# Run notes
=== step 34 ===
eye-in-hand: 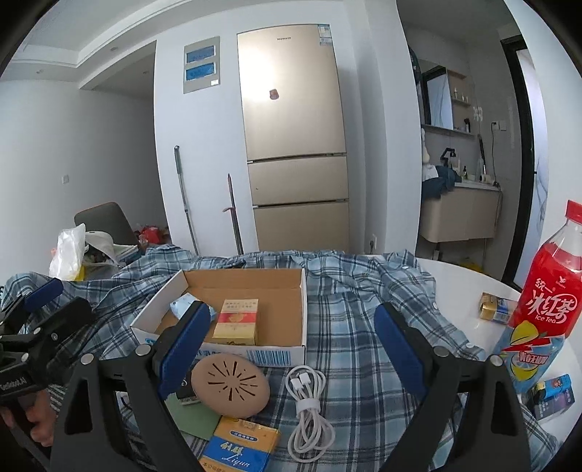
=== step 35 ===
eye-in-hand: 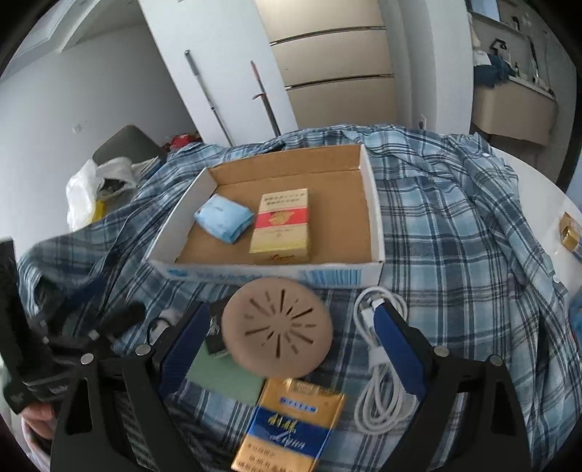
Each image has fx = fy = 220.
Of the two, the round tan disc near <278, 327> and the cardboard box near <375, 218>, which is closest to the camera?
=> The round tan disc
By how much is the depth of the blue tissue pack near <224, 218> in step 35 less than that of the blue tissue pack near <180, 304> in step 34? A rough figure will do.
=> 3 inches
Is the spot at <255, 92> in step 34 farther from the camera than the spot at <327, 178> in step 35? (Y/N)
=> Y
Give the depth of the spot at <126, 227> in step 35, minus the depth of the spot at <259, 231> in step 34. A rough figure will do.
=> -37 inches
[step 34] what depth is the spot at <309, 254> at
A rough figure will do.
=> 19 inches
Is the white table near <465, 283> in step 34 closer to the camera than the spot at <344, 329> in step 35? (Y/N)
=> N
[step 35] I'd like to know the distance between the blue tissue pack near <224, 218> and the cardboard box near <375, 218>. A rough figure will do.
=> 6 inches
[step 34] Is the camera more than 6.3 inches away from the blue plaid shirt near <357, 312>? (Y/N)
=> Y
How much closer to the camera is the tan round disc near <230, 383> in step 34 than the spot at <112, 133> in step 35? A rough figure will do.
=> 62 inches
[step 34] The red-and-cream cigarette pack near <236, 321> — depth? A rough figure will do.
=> 11 inches
